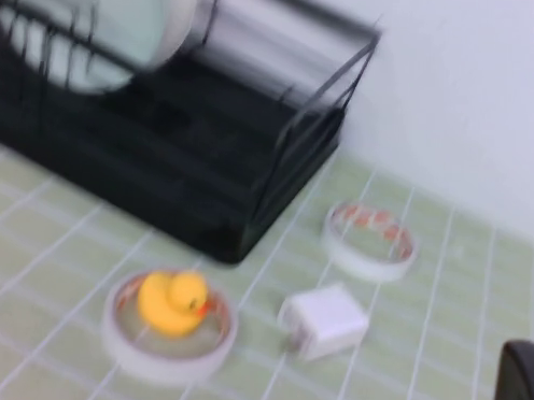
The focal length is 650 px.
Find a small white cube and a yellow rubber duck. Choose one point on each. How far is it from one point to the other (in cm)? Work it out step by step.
Small white cube: at (325, 322), depth ≈ 44.8 cm
Yellow rubber duck: at (172, 300), depth ≈ 41.3 cm
Gap across the image ≈ 10.1 cm
Depth gap = 44.8 - 41.3 = 3.5 cm
Straight-line distance = sqrt(gap across the image^2 + depth gap^2) = sqrt(10.1^2 + 3.5^2) = 10.7 cm
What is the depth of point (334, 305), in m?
0.46
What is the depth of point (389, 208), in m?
0.64
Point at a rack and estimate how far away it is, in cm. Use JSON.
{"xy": [204, 147], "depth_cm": 56.8}
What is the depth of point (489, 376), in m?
0.50
